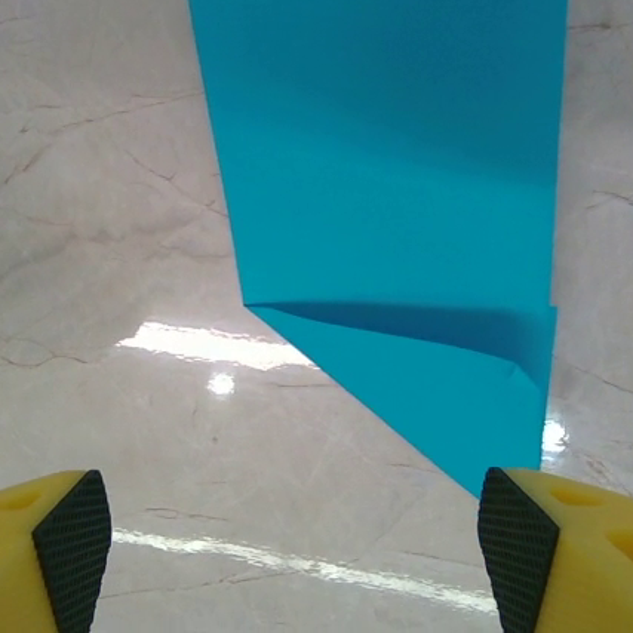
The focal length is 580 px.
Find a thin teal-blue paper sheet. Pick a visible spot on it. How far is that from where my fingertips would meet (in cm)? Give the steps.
Where the fingertips would meet: at (292, 499), depth ≈ 9.3 cm
Thin teal-blue paper sheet: at (384, 88), depth ≈ 15.4 cm
Forward = object depth - fingertip depth = 15.4 - 9.3 = 6.1 cm
Right of the fingertips ≈ 2.5 cm
Down from the fingertips ≈ -8.6 cm
Straight-line distance = √(forward² + right² + down²) = √(6.1² + 2.5² + (-8.6)²) = 10.8 cm
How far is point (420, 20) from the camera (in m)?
0.143
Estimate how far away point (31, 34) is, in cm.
17.5
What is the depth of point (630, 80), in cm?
15.7
